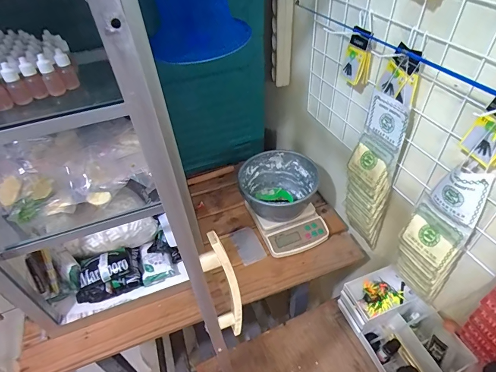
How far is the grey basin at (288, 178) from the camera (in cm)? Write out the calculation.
Edge pixels: (237, 184), (318, 184)
Real size ≈ 20.5 cm
Apparent size = 318 - 237 = 81 px
Focal length ≈ 320 px
Depth = focal length × real size / apparent size = 320 × 20.5 / 81 = 81.0 cm
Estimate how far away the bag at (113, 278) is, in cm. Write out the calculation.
Edge pixels: (76, 294), (142, 276)
Real size ≈ 14.9 cm
Apparent size = √((142 - 76)² + (294 - 276)²) = 68 px
Depth = focal length × real size / apparent size = 320 × 14.9 / 68 = 70.1 cm
